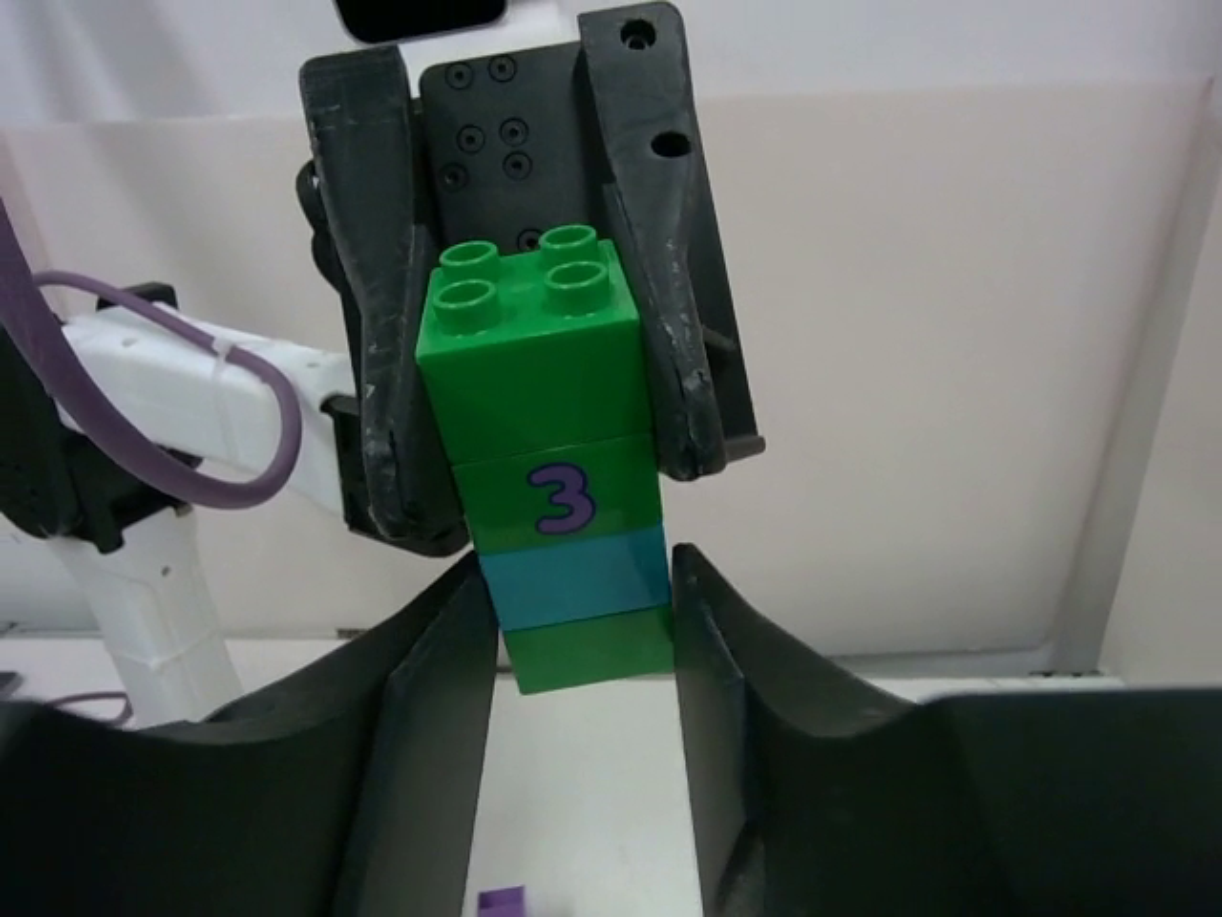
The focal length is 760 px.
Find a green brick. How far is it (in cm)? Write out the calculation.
Pixel: (527, 348)
Edge pixels: (419, 361), (637, 325)
Apparent size = √((637 − 419)² + (361 − 325)²) = 221 px
True size ≈ 3.1 cm
Depth = focal length × true size / apparent size = 760 × 3.1 / 221 = 10.7 cm
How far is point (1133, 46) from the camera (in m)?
0.593
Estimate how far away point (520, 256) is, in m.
0.126
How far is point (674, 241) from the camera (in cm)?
12.4
